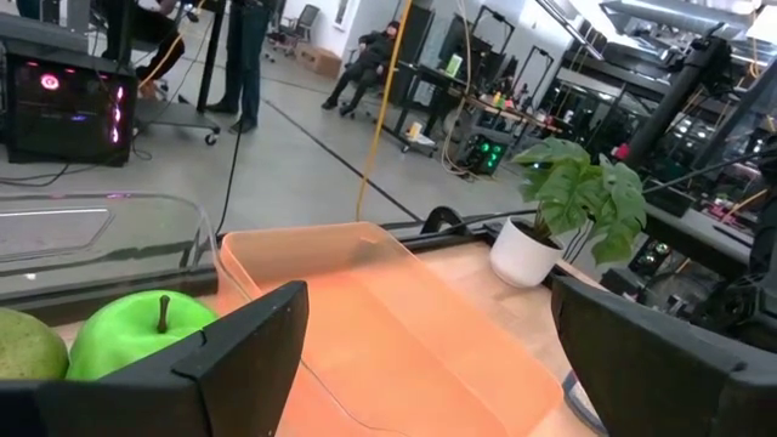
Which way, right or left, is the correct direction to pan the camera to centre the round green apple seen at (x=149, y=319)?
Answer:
Left.
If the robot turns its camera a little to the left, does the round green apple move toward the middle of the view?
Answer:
Yes.
